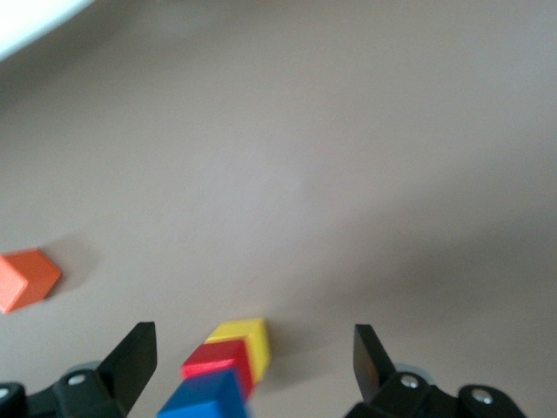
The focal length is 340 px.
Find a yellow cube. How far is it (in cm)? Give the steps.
Location: (250, 330)
Edge pixels: (224, 322), (269, 359)
Size in the image = sqrt((269 - 224)^2 + (359 - 322)^2) = 58 px
Physical size: about 6.4 cm
Depth = focal length * physical size / size in the image = 340 * 6.4 / 58 = 37.5 cm
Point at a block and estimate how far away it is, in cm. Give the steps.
Location: (30, 274)
Edge pixels: (30, 249), (30, 303)
Size in the image = 303 - 249 = 54 px
Physical size: about 6.4 cm
Depth = focal length * physical size / size in the image = 340 * 6.4 / 54 = 40.3 cm
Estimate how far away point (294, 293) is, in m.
0.372
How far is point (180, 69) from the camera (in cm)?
38.1
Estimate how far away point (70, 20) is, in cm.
39.9
